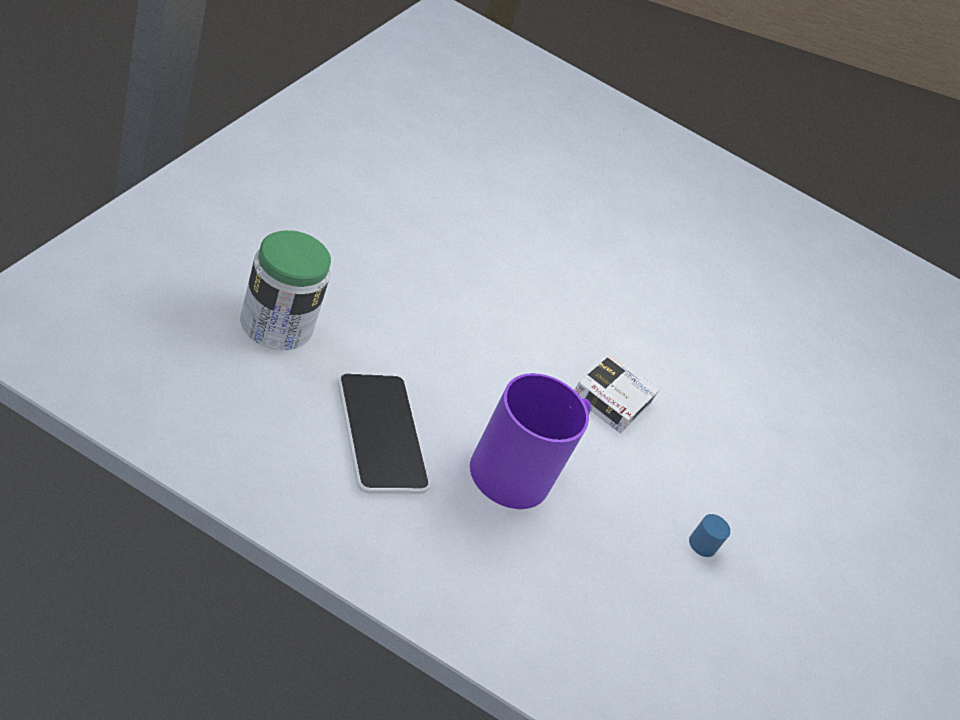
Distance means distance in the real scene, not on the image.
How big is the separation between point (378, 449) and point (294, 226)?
1.154 feet

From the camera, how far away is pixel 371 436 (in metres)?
1.152

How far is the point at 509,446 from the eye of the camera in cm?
110.4

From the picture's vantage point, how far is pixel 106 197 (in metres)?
2.648

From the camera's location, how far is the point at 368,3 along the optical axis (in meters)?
3.690

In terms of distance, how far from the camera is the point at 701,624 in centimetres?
113.0

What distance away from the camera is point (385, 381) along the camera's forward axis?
121.3 centimetres

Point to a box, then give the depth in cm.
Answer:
[616,393], 129.3 cm

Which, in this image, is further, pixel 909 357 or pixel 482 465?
pixel 909 357

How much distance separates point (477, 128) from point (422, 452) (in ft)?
2.125

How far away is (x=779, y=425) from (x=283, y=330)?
0.624m

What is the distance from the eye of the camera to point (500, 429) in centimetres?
110.8

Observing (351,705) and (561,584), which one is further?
(351,705)

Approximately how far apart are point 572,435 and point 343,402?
24.1cm

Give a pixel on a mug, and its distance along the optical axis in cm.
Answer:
(522,454), 110.1 cm

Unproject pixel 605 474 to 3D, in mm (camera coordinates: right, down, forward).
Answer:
(138, 126, 1233)

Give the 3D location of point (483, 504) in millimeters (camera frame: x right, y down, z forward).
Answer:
(4, 148, 1148)

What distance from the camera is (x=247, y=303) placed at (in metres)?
1.181
